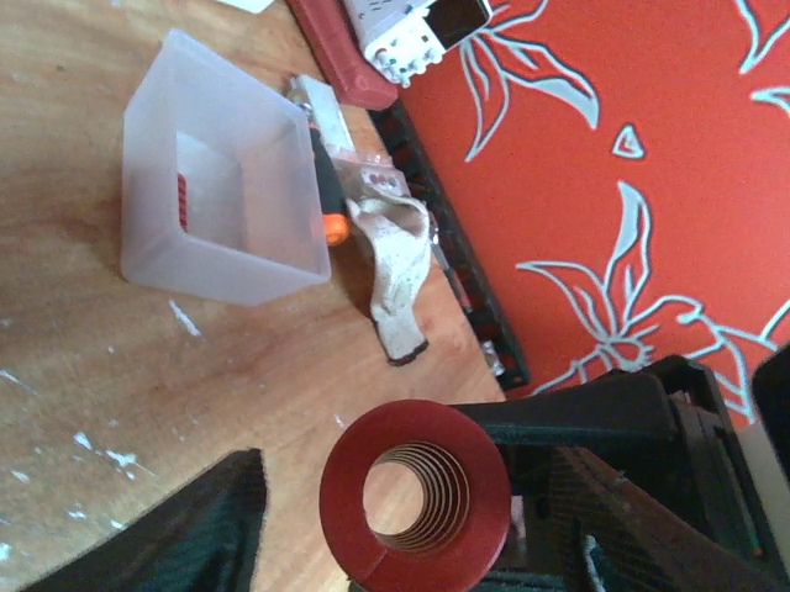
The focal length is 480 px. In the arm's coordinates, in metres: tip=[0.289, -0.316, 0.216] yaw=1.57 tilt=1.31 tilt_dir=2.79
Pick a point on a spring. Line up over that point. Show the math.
Spring: pixel (486, 491)
Spot straight below the gripper: (20, 582)
Offset right in the image ≈ 0.011 m
Offset up in the image ≈ -0.004 m
Image right, in the arm's axes = (cos(yaw), sin(yaw)) = (cos(1.57), sin(1.57)) = (0.001, 1.000)
Image up, in the arm's axes = (-sin(yaw), cos(yaw)) = (-1.000, 0.001)
Move = offset right × image right + offset up × image up = 0.011 × (0.001, 1.000) + (-0.004) × (-1.000, 0.001) = (0.004, 0.011) m
Target = tip + move = (0.289, -0.316) + (0.004, 0.011) = (0.293, -0.305) m
Length of the move = √(0.004² + 0.011²) = 0.012 m
Lined up before moving (within 0.02 m)? 0.012 < 0.02, so yes
